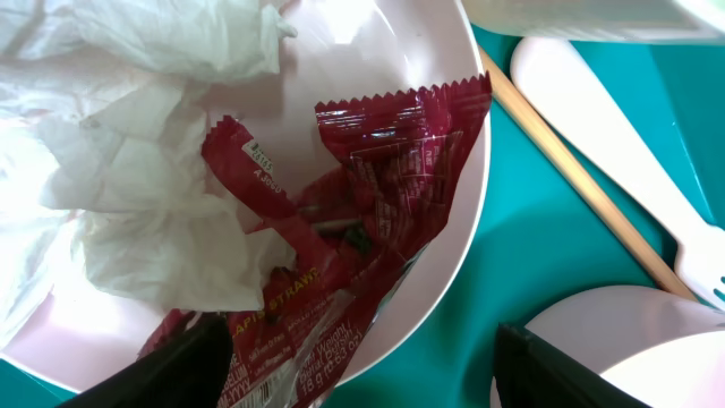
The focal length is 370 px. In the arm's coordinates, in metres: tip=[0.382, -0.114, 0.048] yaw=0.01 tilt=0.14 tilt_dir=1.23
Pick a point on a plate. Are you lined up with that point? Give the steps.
Plate: at (454, 68)
Going straight down, the gripper lands at: (359, 328)
Offset right in the picture ≈ 0.029 m
Offset up in the picture ≈ 0.067 m
Picture right, in the arm's axes = (cos(yaw), sin(yaw)) = (cos(0.01), sin(0.01)) = (1.000, 0.010)
Picture up, in the arm's axes = (-sin(yaw), cos(yaw)) = (-0.010, 1.000)
Move = offset right × picture right + offset up × picture up = 0.029 × (1.000, 0.010) + 0.067 × (-0.010, 1.000) = (0.028, 0.067) m
New position = tip + move = (0.382, -0.114) + (0.028, 0.067) = (0.410, -0.047) m
Length of the move = √(0.028² + 0.067²) = 0.073 m
Lined up (within 0.02 m)? 0.073 ≥ 0.02, so no
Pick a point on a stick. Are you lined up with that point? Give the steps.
Stick: at (578, 180)
Going straight down, the gripper lands at: (359, 328)
Offset right in the picture ≈ 0.082 m
Offset up in the picture ≈ 0.029 m
Picture right, in the arm's axes = (cos(yaw), sin(yaw)) = (cos(0.01), sin(0.01)) = (1.000, 0.010)
Picture up, in the arm's axes = (-sin(yaw), cos(yaw)) = (-0.010, 1.000)
Move = offset right × picture right + offset up × picture up = 0.082 × (1.000, 0.010) + 0.029 × (-0.010, 1.000) = (0.082, 0.030) m
New position = tip + move = (0.382, -0.114) + (0.082, 0.030) = (0.464, -0.084) m
Length of the move = √(0.082² + 0.030²) = 0.087 m
Lined up (within 0.02 m)? 0.087 ≥ 0.02, so no
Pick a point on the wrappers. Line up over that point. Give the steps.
Wrappers: at (380, 194)
Going straight down, the gripper lands at: (359, 328)
Offset right in the picture ≈ 0.006 m
Offset up in the picture ≈ 0.033 m
Picture right, in the arm's axes = (cos(yaw), sin(yaw)) = (cos(0.01), sin(0.01)) = (1.000, 0.010)
Picture up, in the arm's axes = (-sin(yaw), cos(yaw)) = (-0.010, 1.000)
Move = offset right × picture right + offset up × picture up = 0.006 × (1.000, 0.010) + 0.033 × (-0.010, 1.000) = (0.006, 0.033) m
New position = tip + move = (0.382, -0.114) + (0.006, 0.033) = (0.388, -0.081) m
Length of the move = √(0.006² + 0.033²) = 0.034 m
Lined up already (within 0.02 m)? 0.034 ≥ 0.02, so no
